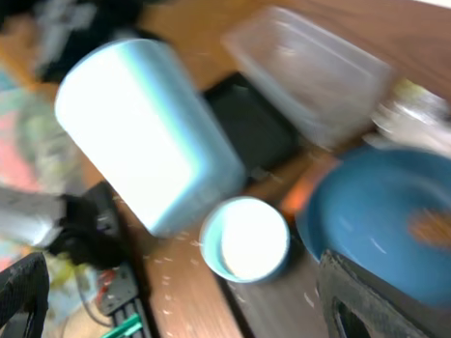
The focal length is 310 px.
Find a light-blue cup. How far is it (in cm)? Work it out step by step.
Position in the image: (243, 213)
Opposite edges: (202, 226), (287, 254)
Size in pixels = sqrt((287 - 202)^2 + (254 - 226)^2) = 89 px
True size: about 12.9 cm
Distance from the camera = focal length * true size / size in pixels = 310 * 12.9 / 89 = 44.9 cm
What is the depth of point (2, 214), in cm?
40.8
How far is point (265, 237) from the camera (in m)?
0.450
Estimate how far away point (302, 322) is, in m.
0.385
